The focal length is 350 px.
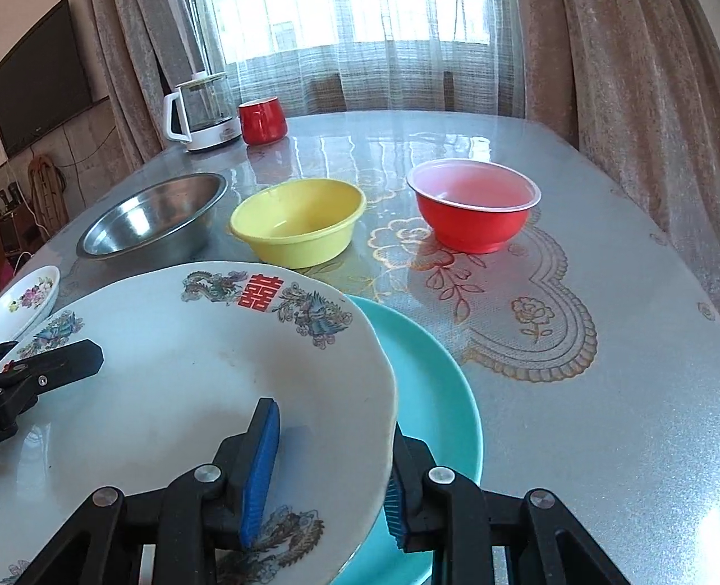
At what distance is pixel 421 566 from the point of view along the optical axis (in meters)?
0.105

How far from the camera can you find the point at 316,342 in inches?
5.36

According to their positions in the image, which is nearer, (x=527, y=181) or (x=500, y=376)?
(x=500, y=376)

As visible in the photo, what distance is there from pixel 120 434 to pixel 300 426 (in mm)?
97

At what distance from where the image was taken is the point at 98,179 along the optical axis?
50.90 inches

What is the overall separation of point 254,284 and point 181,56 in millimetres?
1159

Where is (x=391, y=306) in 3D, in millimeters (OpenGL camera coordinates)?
(22, -10, -240)

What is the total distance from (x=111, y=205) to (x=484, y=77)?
1.050 metres

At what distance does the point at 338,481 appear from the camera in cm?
8.7

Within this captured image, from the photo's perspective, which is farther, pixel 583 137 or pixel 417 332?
pixel 583 137

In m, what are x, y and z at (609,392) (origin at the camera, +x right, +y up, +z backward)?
(0.160, -0.058, -0.169)

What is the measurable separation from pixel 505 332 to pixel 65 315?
27.3 centimetres

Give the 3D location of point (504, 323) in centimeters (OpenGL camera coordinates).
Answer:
(9.9, -1.9, -22.1)

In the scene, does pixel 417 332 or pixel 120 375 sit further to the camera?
pixel 417 332

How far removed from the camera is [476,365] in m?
0.196

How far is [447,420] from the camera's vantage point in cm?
16.3

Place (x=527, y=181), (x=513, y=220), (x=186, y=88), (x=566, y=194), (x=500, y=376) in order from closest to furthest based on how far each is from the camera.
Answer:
(x=500, y=376), (x=513, y=220), (x=527, y=181), (x=566, y=194), (x=186, y=88)

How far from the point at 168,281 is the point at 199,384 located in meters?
0.064

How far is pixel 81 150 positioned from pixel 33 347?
1.756m

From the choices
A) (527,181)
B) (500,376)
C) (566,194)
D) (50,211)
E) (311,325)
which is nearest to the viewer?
(311,325)

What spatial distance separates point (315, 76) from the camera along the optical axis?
97.8 cm

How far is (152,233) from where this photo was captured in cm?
35.4

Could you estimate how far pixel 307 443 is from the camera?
109 millimetres
